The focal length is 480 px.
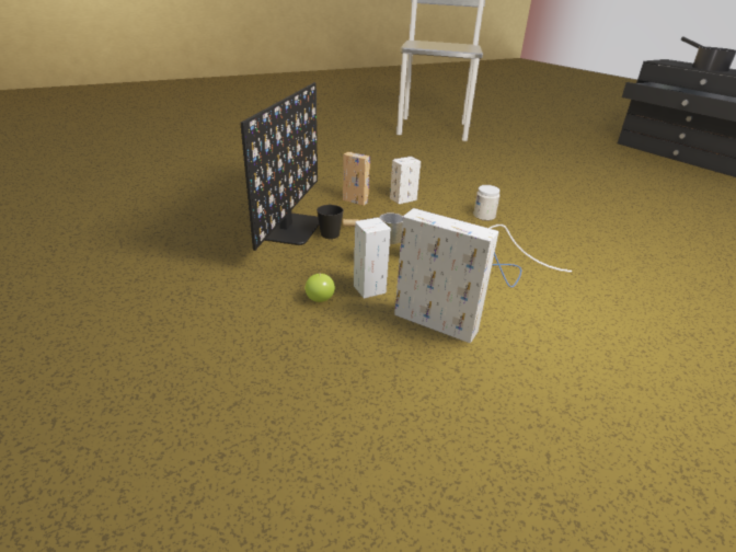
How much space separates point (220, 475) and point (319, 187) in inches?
54.34

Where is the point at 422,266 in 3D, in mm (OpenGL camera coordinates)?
(133, 23, -1160)

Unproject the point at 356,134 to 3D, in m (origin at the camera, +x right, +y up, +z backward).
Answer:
(-0.064, 0.816, -2.742)

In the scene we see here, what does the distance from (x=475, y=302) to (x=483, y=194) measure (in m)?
0.756

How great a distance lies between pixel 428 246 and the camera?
1125 mm

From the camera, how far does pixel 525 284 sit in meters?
1.435

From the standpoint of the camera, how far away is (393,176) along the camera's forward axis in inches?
74.50

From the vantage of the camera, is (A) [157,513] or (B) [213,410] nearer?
(A) [157,513]

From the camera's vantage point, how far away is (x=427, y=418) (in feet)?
3.207

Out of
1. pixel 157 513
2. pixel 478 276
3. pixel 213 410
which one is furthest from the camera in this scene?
pixel 478 276

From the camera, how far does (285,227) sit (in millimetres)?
1654

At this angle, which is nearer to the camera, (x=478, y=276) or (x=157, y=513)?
(x=157, y=513)

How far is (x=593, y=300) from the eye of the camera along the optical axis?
1.373 metres

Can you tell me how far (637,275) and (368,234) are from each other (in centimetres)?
90.9

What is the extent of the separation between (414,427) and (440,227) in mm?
441

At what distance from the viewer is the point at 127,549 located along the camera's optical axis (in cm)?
74.0

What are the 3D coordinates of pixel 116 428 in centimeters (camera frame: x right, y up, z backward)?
(-48.4, -29.4, -93.1)

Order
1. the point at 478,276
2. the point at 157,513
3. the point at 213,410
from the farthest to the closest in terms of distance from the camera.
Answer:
the point at 478,276 > the point at 213,410 > the point at 157,513

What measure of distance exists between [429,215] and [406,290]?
206mm

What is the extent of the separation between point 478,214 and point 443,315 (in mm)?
738

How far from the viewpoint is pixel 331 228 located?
160.3 cm

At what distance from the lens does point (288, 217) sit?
1.657 m

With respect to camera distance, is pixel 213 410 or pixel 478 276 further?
pixel 478 276
